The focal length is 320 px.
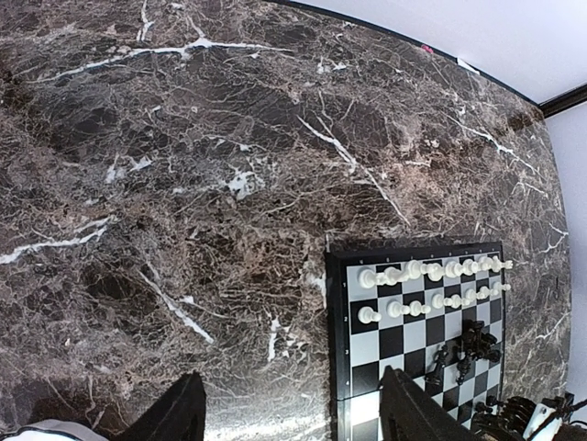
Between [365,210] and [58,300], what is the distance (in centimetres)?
30.5

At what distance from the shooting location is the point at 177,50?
28.1 centimetres

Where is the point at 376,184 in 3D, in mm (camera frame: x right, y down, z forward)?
(99, -41, 331)

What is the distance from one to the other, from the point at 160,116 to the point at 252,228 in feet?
0.45

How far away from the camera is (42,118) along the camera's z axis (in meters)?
0.23

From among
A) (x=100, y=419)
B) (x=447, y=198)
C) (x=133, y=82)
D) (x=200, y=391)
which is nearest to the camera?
(x=200, y=391)

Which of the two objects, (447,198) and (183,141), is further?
(447,198)

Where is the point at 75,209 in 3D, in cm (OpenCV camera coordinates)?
(-18.0, -1.1, 23.0)

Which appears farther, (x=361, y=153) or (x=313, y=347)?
(x=361, y=153)

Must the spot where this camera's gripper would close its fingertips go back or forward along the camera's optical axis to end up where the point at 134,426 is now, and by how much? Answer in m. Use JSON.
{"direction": "back", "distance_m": 0.033}

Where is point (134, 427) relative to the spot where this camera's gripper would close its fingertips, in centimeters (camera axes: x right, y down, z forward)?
(-3.9, -0.5, -3.4)

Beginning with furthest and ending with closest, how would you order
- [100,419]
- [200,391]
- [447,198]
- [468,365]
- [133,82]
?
1. [447,198]
2. [468,365]
3. [133,82]
4. [100,419]
5. [200,391]

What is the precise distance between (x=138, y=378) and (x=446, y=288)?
32.7 centimetres

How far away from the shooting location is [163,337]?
0.781 feet

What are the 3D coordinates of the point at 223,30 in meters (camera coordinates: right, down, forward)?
(-0.069, -0.211, 0.302)

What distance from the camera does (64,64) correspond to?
9.43 inches

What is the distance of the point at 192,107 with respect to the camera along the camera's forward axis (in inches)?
10.92

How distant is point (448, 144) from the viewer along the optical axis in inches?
15.19

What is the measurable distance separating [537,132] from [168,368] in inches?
30.50

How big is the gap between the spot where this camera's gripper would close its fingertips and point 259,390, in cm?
19.2

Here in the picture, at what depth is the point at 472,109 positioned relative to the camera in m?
0.42

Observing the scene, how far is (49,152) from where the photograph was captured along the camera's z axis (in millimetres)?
226

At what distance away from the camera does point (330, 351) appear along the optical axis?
0.920ft

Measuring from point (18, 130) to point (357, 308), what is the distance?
36.8 cm

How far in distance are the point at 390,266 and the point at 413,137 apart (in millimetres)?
175

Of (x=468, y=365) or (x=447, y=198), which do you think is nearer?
(x=468, y=365)

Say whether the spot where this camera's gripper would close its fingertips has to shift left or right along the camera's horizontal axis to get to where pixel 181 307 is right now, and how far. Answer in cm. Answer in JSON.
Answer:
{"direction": "left", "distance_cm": 9.0}
